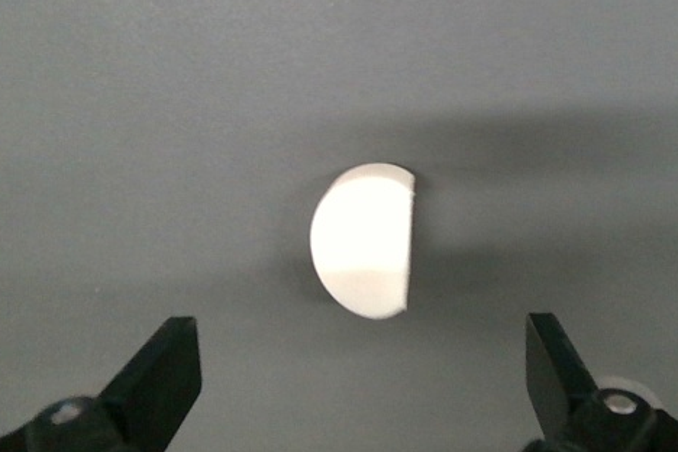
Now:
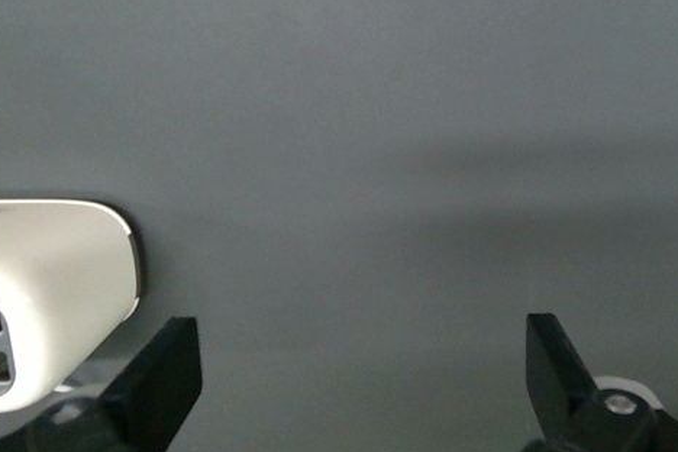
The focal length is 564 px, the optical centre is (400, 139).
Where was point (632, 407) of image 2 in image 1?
on the gripper
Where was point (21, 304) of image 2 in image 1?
out of view
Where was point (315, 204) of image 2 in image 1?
hidden
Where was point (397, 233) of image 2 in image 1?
[333, 448]
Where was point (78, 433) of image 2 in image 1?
on the gripper
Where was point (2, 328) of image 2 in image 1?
out of view
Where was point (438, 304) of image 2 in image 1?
out of view
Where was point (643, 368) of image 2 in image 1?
out of view
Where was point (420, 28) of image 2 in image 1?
[371, 43]
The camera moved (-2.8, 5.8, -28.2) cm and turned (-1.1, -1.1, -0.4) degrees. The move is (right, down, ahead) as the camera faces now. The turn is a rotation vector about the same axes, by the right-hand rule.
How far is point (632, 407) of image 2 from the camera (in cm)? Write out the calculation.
In image 1: it moves with the camera, so can't triangulate
Depth by eye ≈ 10.4 cm
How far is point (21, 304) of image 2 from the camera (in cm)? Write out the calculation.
In image 1: out of view, so can't triangulate
Depth by eye ≈ 42.2 cm
